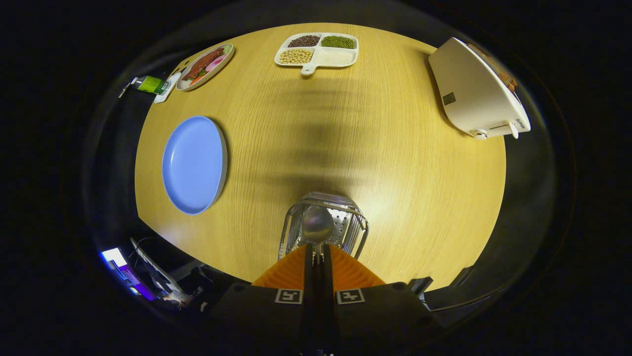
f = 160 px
Pixel (280, 90) appears at a camera distance of 9.1 inches.
Along the camera's viewing axis, pixel (233, 269) is 10.1 inches out.
The actual distance between pixel (233, 269) and pixel (280, 90) is close to 15.9 inches.
The camera's distance to pixel (267, 166) comes out to 9.4 inches.
The distance of pixel (387, 250) from pixel (261, 219) is about 8.2 inches.
The estimated depth of pixel (374, 190) from the camera is 8.7 inches.
